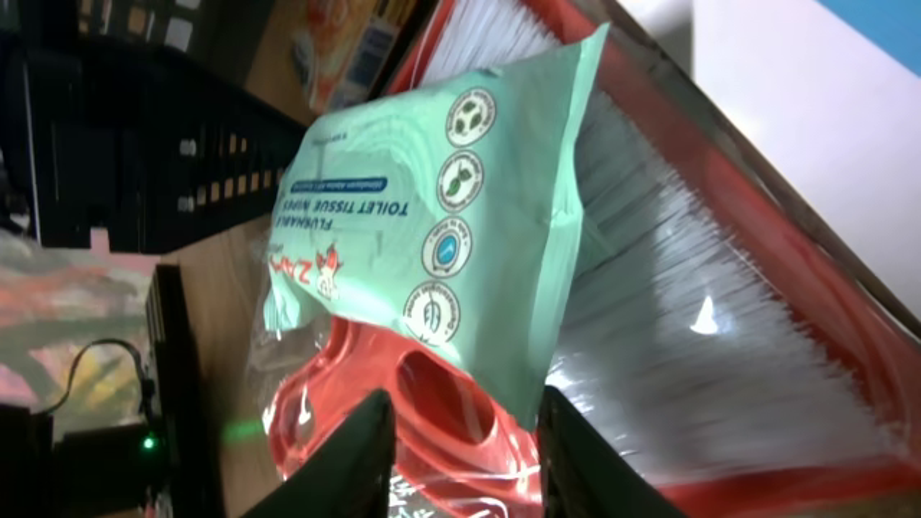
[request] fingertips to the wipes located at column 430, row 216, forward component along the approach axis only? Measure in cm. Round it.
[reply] Estimated 4 centimeters.
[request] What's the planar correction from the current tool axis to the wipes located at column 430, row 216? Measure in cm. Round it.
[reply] You'd move 1 centimeter to the left and 3 centimeters up.
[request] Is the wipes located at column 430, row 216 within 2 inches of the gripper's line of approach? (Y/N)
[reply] Y
